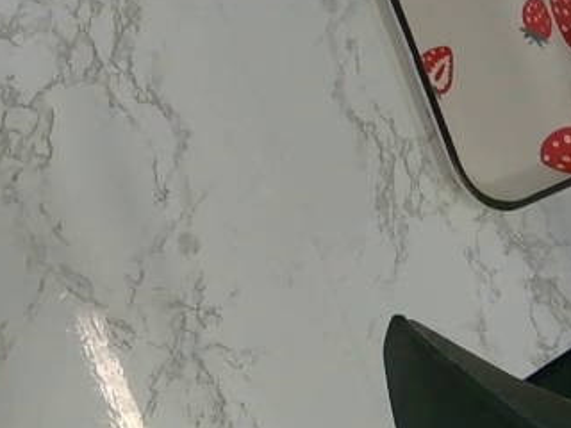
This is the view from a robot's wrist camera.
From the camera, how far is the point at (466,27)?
52.6 centimetres
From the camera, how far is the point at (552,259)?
53.1 centimetres
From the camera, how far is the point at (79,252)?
34.8 centimetres
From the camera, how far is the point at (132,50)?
38.7 centimetres
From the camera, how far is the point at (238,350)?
38.4 centimetres
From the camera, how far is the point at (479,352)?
47.7 centimetres
